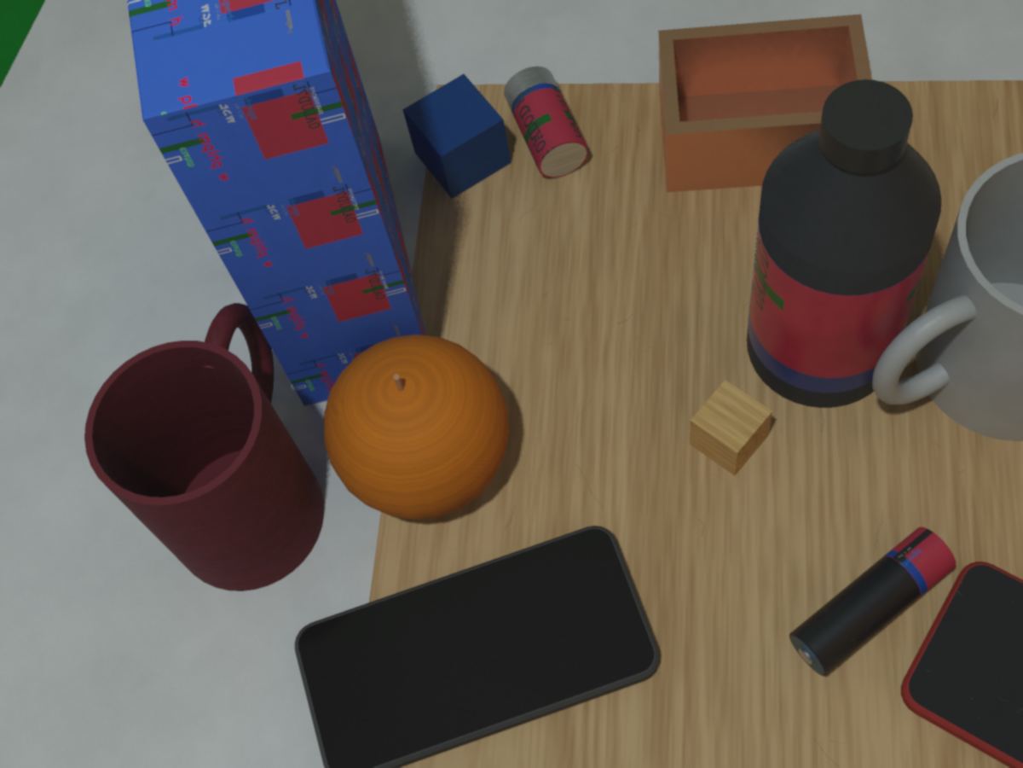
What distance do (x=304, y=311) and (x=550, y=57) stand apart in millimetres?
226

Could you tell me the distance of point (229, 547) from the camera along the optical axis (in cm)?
52.6

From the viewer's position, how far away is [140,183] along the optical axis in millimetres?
676

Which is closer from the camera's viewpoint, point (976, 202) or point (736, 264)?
point (976, 202)

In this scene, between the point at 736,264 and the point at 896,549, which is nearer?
the point at 896,549

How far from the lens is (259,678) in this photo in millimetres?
552

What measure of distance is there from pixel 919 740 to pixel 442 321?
0.900ft

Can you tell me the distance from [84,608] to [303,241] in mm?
200

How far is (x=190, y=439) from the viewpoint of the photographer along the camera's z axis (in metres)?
0.571

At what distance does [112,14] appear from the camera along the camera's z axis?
732mm

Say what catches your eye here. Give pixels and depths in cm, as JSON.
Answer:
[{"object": "phone", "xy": [475, 652], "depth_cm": 53.8}, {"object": "mug", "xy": [978, 313], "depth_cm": 50.0}]

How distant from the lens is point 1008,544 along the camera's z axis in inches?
21.37

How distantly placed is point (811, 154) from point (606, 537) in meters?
0.180

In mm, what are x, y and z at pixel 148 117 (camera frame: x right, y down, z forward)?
(-115, -85, 422)

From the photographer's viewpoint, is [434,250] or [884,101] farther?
[434,250]

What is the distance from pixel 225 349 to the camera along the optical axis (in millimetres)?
509

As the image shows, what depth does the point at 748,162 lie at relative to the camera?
0.618 m

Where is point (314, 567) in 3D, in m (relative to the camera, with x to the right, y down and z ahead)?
(-0.085, 0.079, 0.572)
